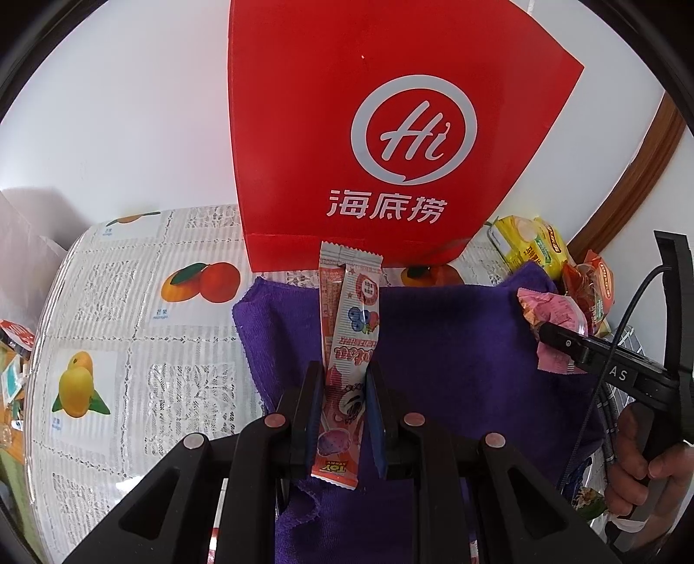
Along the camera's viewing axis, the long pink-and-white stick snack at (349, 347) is 11 cm out.
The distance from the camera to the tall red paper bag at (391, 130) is 13 cm.
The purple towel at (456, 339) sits 23 cm from the camera.
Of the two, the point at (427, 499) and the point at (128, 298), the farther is the point at (128, 298).
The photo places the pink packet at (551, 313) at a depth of 18 cm.
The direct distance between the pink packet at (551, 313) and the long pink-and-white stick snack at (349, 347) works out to 19 cm.
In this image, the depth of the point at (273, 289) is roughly 20 cm.
